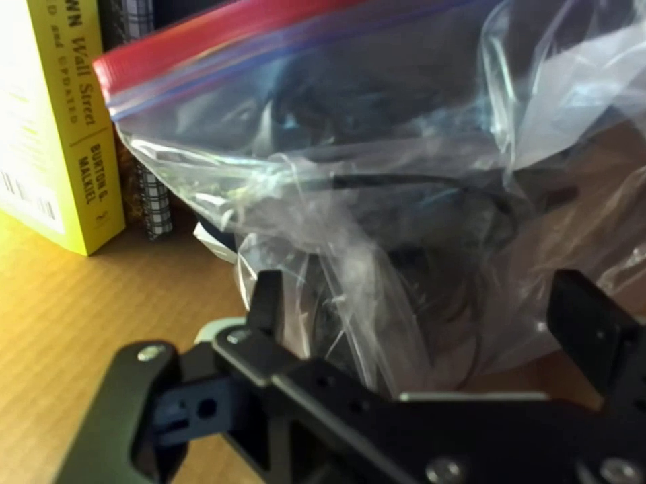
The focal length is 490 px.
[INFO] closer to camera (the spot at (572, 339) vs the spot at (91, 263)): the spot at (572, 339)
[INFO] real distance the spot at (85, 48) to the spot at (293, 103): 0.099 meters
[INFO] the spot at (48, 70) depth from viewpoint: 0.198 meters
